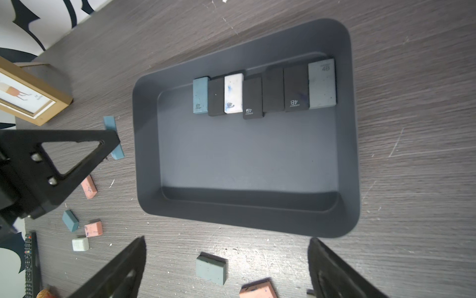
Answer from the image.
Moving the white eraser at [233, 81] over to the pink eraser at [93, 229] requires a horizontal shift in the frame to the left.
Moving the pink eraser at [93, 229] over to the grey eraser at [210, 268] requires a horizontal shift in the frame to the right.
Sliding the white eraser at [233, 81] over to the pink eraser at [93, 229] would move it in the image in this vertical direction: down.
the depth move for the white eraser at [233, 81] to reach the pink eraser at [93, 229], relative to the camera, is farther
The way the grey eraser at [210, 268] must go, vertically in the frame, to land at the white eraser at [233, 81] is up.
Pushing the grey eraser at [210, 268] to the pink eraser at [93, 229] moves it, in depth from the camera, farther
